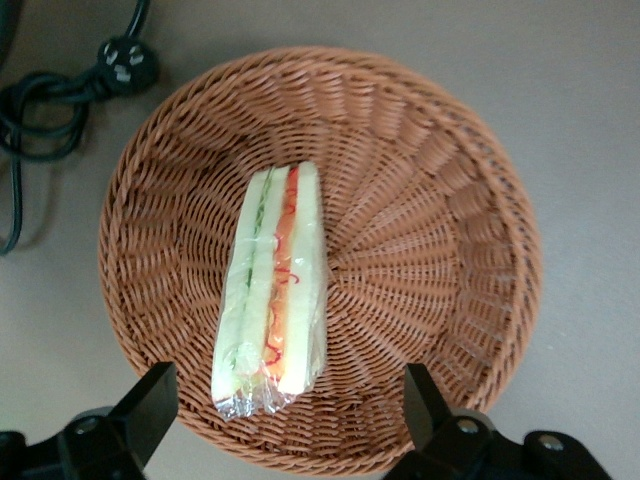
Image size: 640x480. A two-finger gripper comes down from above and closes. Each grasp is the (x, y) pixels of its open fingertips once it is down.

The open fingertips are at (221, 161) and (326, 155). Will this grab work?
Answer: No

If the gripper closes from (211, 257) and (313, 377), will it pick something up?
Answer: No

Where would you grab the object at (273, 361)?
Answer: [[201, 320], [329, 310]]

